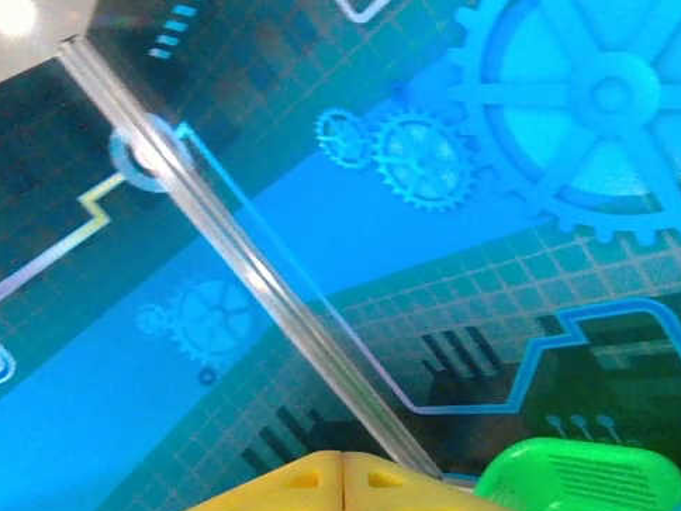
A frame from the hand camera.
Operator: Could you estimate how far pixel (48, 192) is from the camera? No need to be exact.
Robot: 77 cm
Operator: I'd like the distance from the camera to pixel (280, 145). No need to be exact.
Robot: 72 cm
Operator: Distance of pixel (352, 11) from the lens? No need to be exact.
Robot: 54 cm
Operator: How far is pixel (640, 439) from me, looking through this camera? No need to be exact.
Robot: 65 cm
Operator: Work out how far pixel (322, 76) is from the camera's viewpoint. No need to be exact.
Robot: 61 cm
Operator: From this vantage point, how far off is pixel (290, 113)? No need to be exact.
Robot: 67 cm
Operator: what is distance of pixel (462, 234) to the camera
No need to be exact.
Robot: 63 cm
